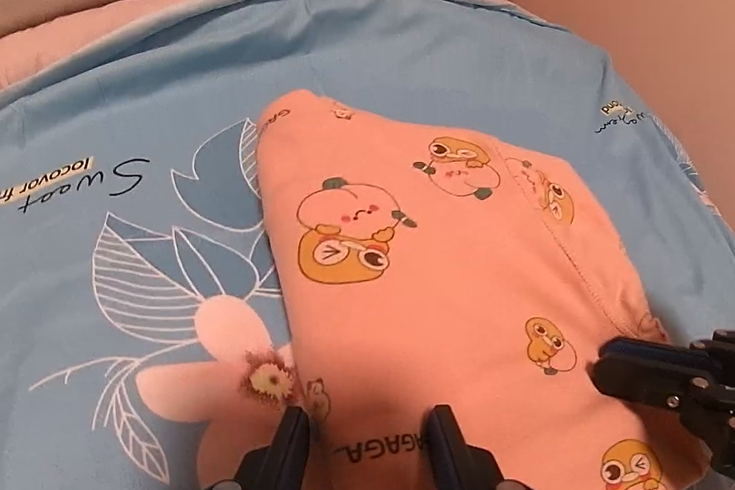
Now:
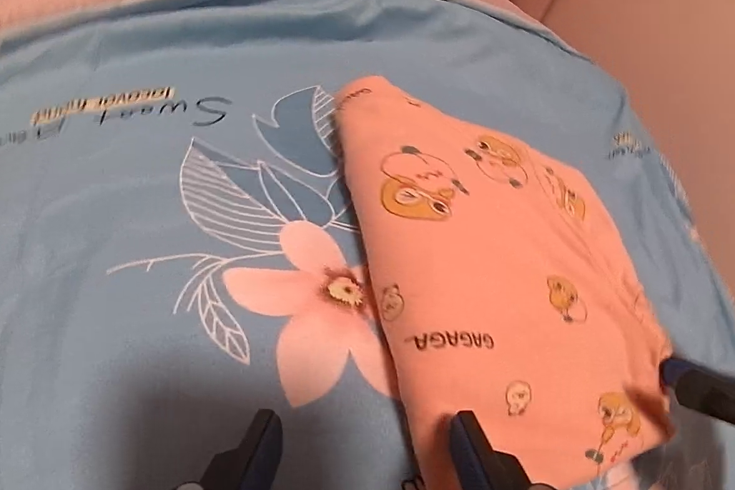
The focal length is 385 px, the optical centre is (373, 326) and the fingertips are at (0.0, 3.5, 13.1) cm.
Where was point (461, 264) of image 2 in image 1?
[399, 330]
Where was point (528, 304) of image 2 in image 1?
[497, 366]
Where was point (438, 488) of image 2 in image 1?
out of view
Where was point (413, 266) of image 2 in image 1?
[340, 350]
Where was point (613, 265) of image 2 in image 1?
[610, 280]
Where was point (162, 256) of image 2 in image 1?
[78, 364]
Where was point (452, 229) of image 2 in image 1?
[391, 285]
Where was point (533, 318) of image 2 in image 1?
[505, 383]
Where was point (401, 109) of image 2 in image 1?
[326, 128]
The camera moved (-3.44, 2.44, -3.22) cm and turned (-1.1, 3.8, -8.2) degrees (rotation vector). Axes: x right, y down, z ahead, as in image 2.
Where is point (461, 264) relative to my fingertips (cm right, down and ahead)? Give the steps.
In image 1: (399, 330)
Lens distortion: small
With the camera's turn undone = (399, 330) rotated by (1.1, -3.8, 8.2) degrees = (373, 324)
Disparity in x = 373 - 461 = -88 px
Pixels from centre = 373 - 373 = 0 px
Depth = (focal length · move right - pixels from centre · move ahead) / disparity = (385 · (-3.44) - 0 · (-3.22)) / (-88) = (-1324.4 - 0) / (-88) = -1324.4 / (-88) = 15.1 cm
Right of the camera = (x - centre x) · depth / focal length = (461 - 373) · 15.1 / 385 = 3.5 cm
Down from the camera = (y - centre y) · depth / focal length = (264 - 326) · 15.1 / 385 = -2.4 cm
From the fingertips = (right, down, depth) - fingertips = (3.5, -2.4, 15.1) - (0.0, 3.5, 13.1) = (3.5, -5.9, 2.0) cm
Between the fingers? no
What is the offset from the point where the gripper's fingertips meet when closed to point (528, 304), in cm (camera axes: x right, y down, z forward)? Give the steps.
In image 1: (497, 366)
Lens distortion: small
With the camera's turn undone = (497, 366) rotated by (1.1, -3.8, 8.2) degrees = (463, 373)
Disparity in y = 373 - 304 = 69 px
Pixels from centre = 373 - 326 = 47 px
Depth = (focal length · move down - pixels from centre · move ahead) / disparity = (385 · 2.44 - 47 · (-3.22)) / 69 = (939.4 - (-151.34)) / 69 = 1090.74 / 69 = 15.8 cm
Right of the camera ≈ 6.7 cm
Down from the camera ≈ -0.9 cm
From the fingertips = (right, down, depth) - fingertips = (6.7, -0.9, 15.8) - (0.0, 3.5, 13.1) = (6.7, -4.4, 2.7) cm
Between the fingers? no
